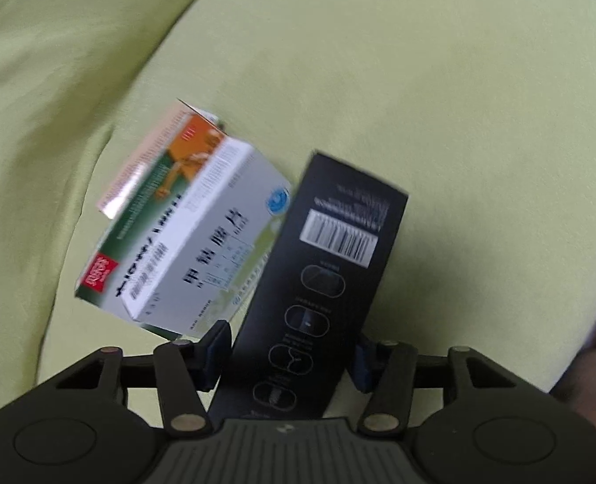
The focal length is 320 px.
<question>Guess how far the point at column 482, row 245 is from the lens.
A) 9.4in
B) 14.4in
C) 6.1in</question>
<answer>C</answer>
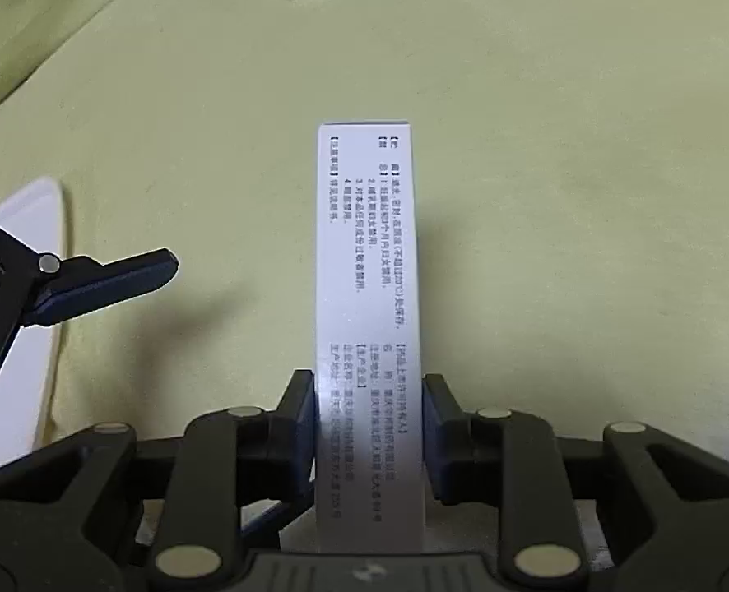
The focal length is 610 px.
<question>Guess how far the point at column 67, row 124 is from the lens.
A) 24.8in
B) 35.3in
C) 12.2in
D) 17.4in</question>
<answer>D</answer>
